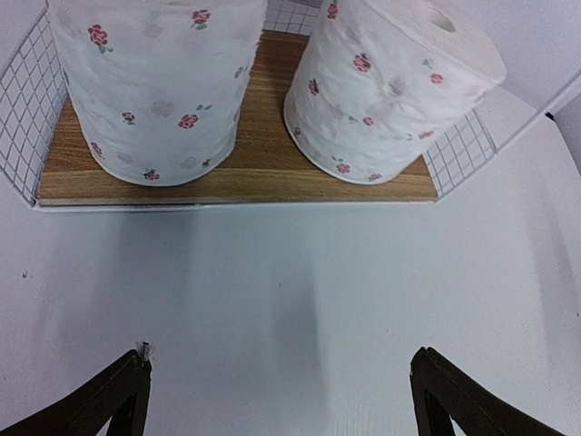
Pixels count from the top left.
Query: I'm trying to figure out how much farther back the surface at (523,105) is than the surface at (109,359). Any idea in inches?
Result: 11.5
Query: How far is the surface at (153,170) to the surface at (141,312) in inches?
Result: 3.1
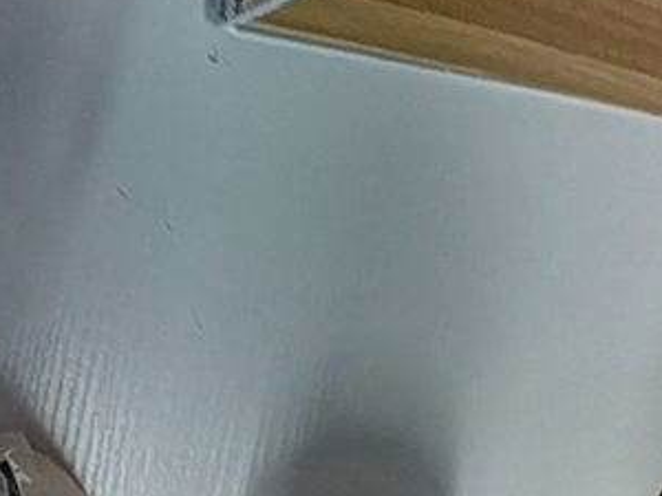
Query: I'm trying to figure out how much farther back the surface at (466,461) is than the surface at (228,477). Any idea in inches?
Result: 2.4
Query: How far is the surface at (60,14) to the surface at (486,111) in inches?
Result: 7.6
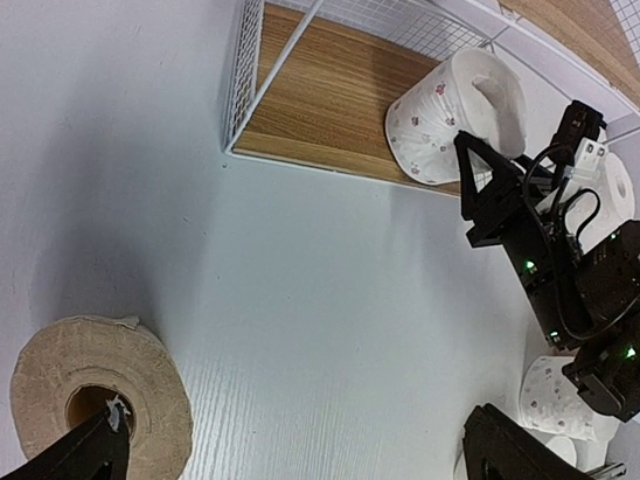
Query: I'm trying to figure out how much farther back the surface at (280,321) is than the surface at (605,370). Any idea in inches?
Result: 4.3
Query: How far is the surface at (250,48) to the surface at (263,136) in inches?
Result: 3.3
